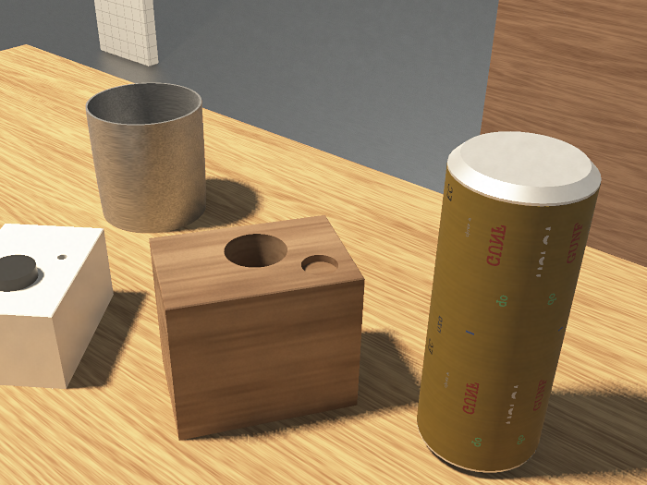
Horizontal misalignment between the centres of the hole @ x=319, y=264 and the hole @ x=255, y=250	3.0cm
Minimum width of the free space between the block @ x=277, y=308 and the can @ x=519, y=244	2.8cm
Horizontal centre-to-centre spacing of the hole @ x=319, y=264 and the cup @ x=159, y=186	20.4cm
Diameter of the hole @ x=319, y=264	1.6cm
